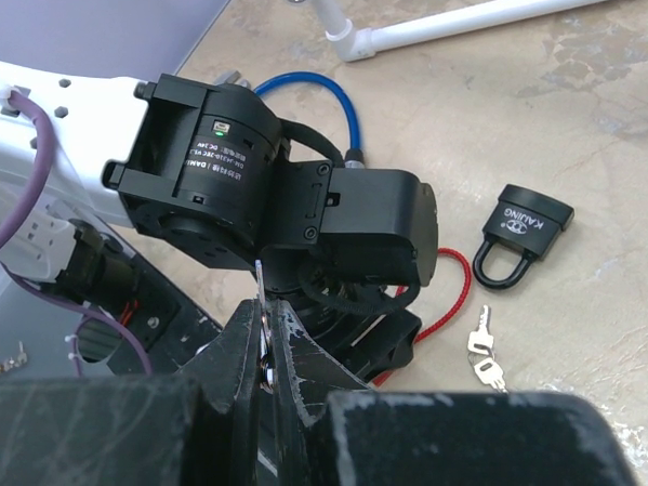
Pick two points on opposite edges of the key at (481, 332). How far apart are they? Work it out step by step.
True span ≈ 4.1 cm
Edge pixels: (479, 353), (484, 305)
Apparent span = √((484 - 479)² + (353 - 305)²) = 48 px
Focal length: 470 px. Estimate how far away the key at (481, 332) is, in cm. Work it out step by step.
Depth = focal length × true span / apparent span = 470 × 4.1 / 48 = 40.1 cm
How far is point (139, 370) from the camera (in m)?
0.556
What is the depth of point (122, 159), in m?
0.205
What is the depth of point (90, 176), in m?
0.204
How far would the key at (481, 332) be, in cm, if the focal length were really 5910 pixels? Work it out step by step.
Depth = focal length × true span / apparent span = 5910 × 4.1 / 48 = 504.8 cm
